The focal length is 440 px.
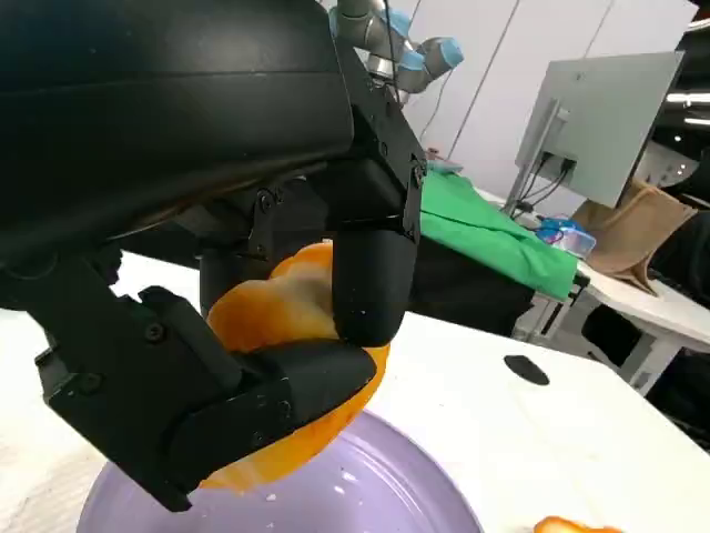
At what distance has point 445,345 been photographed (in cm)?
52.0

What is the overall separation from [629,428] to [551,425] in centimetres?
13.2

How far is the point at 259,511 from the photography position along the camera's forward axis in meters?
0.23

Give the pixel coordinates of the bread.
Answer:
(272, 312)

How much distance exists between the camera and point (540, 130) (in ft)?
4.20

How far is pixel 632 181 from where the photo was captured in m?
1.05

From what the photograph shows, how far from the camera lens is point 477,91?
192.0 cm

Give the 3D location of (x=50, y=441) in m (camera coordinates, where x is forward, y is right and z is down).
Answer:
(0.227, -0.163, 0.091)

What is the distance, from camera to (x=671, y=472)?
434 millimetres

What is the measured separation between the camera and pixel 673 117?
15.770 feet

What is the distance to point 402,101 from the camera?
3.893 feet

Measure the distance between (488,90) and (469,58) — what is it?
0.527ft

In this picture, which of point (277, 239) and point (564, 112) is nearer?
point (277, 239)

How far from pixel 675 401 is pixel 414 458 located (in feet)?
4.71

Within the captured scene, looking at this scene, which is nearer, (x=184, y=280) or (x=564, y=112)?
(x=184, y=280)

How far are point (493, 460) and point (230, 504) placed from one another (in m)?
0.22

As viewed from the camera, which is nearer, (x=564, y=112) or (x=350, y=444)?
(x=350, y=444)

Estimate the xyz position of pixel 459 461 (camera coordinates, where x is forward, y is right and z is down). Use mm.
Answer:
(333, 76, 149)
